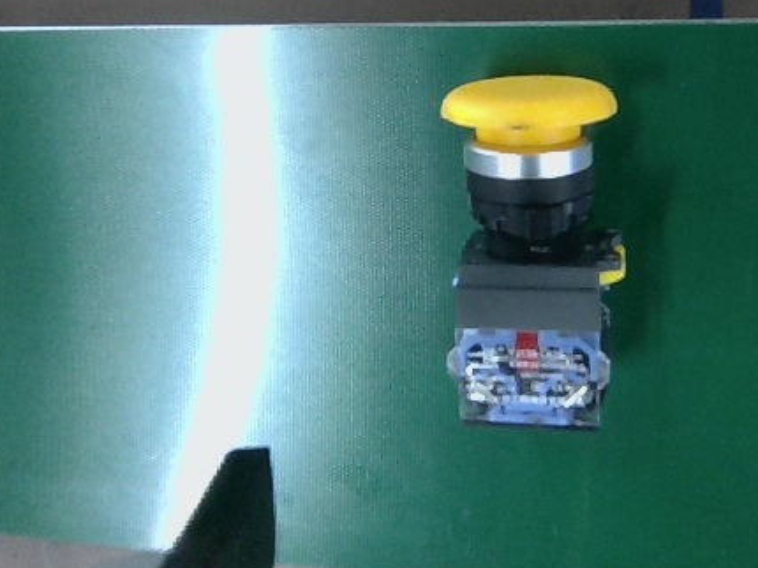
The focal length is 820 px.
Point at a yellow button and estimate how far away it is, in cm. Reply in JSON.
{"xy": [542, 113], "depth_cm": 18.0}
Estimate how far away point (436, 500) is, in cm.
22.4
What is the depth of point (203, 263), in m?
0.229
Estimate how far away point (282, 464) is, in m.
0.230
